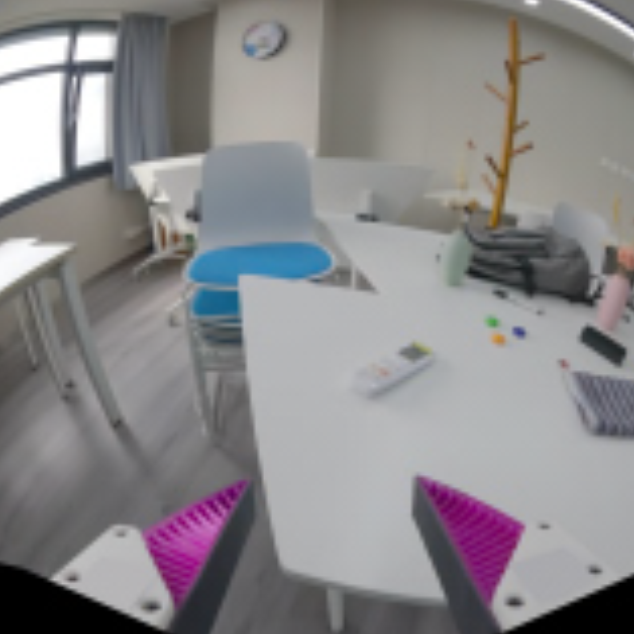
Q1. What's the 3D distance the white chair located at <256, 191> to the wooden coat stand located at <506, 102>? A rough figure will do.
A1. 110 cm

Q2. What distance is point <446, 248> from the camera at? A rough figure will do.
A2. 84 cm

Q3. Which is the more distant of point <321, 119> and the white chair located at <256, 191>?
A3. point <321, 119>

Q4. What's the depth to the white table located at <490, 446>? A rough figure will do.
A4. 41 cm

